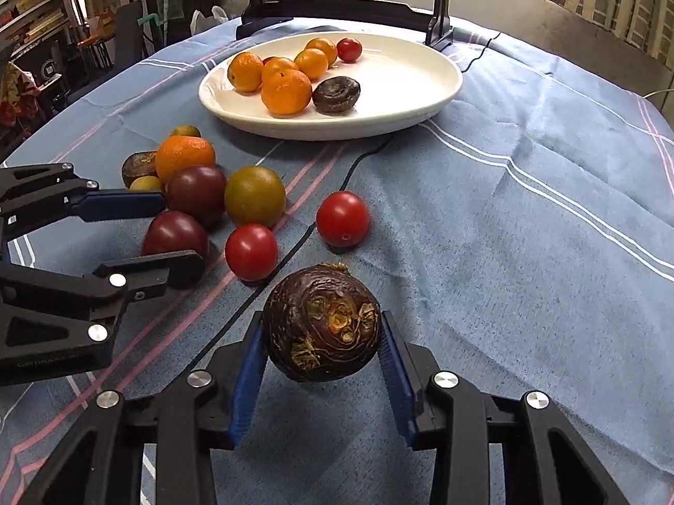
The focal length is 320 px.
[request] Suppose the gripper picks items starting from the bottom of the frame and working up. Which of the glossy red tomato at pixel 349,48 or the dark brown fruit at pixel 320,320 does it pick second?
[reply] The glossy red tomato.
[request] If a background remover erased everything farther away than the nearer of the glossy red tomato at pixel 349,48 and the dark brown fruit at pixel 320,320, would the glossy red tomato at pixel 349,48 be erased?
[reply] Yes.
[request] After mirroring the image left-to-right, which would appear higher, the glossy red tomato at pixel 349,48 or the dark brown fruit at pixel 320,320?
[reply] The glossy red tomato.
